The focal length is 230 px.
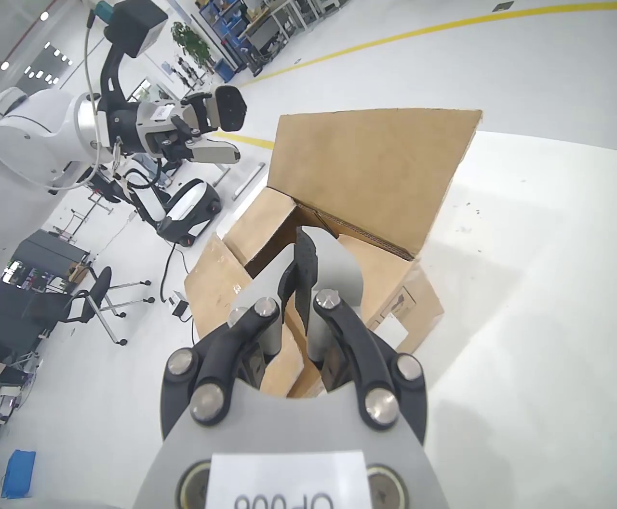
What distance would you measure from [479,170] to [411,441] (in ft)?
1.444

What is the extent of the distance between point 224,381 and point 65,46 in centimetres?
783.8

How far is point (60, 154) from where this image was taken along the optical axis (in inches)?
10.20

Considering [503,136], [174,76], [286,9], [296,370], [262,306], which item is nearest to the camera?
[262,306]

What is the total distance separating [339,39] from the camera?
2780mm

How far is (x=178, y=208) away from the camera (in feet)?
6.850

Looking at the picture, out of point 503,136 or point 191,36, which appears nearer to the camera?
point 503,136

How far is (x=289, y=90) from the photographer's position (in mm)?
2815

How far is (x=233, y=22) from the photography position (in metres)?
4.182

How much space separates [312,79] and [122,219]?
4.518 meters

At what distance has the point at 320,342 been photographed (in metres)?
0.088

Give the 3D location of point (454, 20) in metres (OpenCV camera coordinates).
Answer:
(1.244, -1.796, 1.624)

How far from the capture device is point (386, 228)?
0.709 feet

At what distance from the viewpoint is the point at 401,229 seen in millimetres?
203

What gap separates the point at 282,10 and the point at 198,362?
5.650 metres

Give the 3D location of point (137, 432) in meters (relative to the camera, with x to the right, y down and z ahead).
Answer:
(-1.063, 1.233, 1.414)

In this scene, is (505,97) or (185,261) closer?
(505,97)

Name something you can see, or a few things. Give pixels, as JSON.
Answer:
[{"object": "box", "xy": [338, 232]}]
